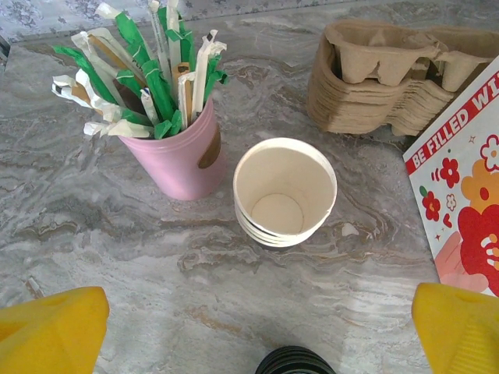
(1) Give me the depth of the white paper cup at column 284, row 179. In centimeters, please.
Solution: It's about 33.4 cm away.
(2) Q: how far are the fingertips from the pink cup at column 185, row 164? In centimeters, please.
Solution: The fingertips are 25.8 cm from the pink cup at column 185, row 164.
(3) left or right of the gripper, the white paper cup at column 284, row 179?
Solution: My answer: right.
